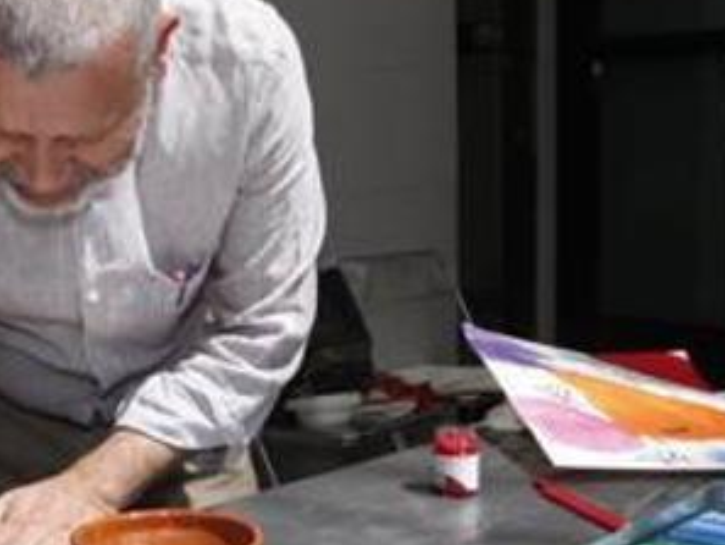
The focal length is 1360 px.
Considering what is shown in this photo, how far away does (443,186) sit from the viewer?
4227 millimetres

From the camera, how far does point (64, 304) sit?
1495 millimetres

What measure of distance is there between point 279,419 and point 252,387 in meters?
1.17

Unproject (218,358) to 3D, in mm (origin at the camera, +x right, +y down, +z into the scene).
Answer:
(-161, 96, 1521)

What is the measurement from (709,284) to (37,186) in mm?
4403

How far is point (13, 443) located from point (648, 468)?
713 mm

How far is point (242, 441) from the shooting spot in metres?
1.54

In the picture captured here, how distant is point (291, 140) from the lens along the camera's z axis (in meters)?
1.56

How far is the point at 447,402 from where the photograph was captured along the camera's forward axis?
2810 millimetres

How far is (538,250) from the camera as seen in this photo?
5.37 meters

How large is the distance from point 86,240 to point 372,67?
253 centimetres

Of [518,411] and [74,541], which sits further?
[518,411]

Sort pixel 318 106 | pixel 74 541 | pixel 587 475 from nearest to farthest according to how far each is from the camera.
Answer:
pixel 74 541 < pixel 587 475 < pixel 318 106

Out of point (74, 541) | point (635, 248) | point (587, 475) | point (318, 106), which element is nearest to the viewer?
point (74, 541)

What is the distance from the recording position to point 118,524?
108 cm

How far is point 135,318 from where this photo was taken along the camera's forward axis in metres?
1.53

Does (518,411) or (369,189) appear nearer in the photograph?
(518,411)

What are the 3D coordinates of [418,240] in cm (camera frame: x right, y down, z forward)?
(16, -9, 416)

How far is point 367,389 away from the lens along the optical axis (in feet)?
9.54

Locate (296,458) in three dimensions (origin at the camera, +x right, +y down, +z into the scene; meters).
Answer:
(-0.13, 0.35, 2.62)

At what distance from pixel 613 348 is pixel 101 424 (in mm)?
4014

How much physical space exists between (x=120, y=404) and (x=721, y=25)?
4123 mm
